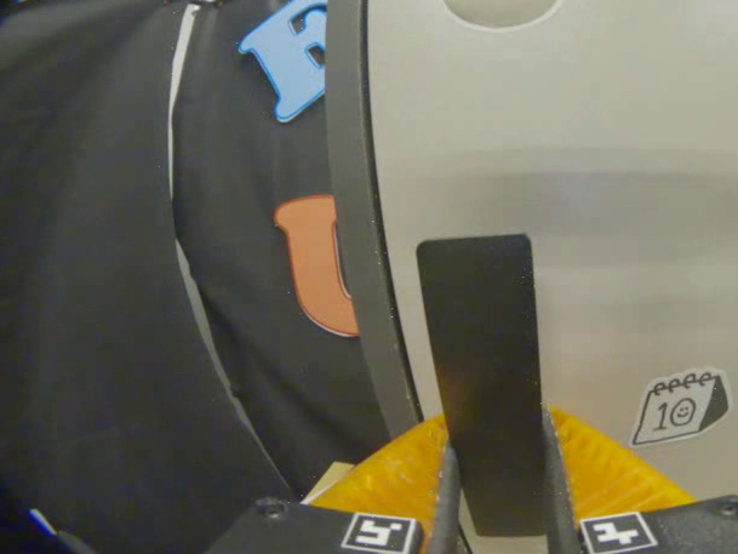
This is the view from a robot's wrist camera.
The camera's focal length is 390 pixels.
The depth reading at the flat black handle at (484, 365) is 104 millimeters.
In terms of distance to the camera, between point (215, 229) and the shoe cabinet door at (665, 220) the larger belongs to point (215, 229).
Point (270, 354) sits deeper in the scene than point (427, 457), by 683 millimeters.
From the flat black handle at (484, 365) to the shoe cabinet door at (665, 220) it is 95 millimeters.
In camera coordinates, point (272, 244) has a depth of 758 millimeters.
